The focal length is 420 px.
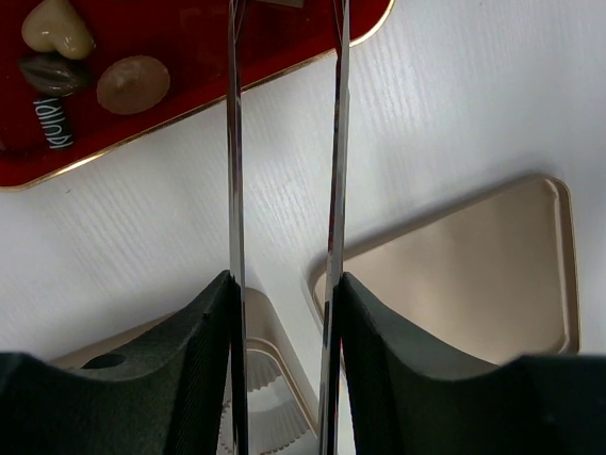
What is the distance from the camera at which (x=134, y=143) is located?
23.0 cm

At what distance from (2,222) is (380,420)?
249mm

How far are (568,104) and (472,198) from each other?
3.19 inches

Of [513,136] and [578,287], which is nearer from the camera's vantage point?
[513,136]

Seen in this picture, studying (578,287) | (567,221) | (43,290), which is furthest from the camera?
(578,287)

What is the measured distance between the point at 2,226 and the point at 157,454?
233 mm

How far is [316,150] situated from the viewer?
0.249 m

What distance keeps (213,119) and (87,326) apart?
0.527 feet

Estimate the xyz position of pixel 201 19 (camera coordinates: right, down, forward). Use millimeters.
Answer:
(-51, -105, 209)

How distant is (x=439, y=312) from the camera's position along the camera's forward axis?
31.7 centimetres

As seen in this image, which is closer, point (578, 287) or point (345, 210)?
point (345, 210)

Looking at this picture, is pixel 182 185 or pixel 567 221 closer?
pixel 182 185

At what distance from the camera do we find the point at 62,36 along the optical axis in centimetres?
19.2

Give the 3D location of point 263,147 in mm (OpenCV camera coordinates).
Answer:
(-23, -46, 243)

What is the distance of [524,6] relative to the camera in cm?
23.6

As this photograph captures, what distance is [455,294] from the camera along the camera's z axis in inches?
12.33

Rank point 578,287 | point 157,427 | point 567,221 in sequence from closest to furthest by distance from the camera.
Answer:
point 157,427, point 567,221, point 578,287

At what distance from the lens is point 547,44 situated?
0.809 ft

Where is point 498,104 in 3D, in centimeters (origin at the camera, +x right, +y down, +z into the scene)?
(12.0, -7.5, 25.7)

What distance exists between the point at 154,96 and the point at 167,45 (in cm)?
3.0

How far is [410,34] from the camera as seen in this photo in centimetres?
23.1

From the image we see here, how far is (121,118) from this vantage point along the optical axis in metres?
0.218

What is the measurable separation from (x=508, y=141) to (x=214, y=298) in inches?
9.15
